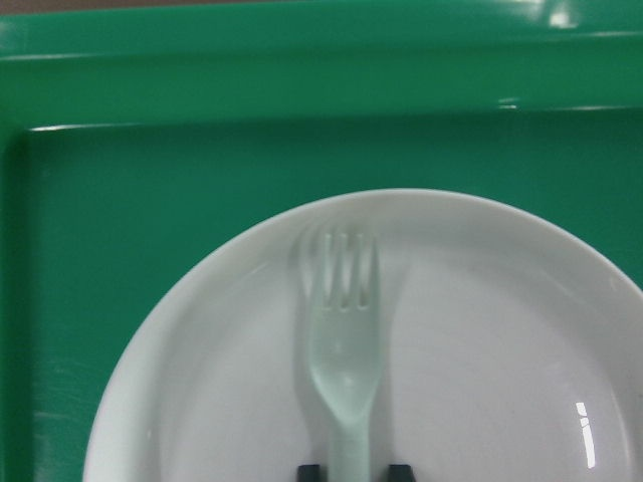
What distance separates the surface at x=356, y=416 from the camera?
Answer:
15.3 cm or so.
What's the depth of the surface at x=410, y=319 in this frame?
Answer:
The depth is 15.8 cm.
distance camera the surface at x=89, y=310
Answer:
The surface at x=89, y=310 sits about 16.3 cm away.
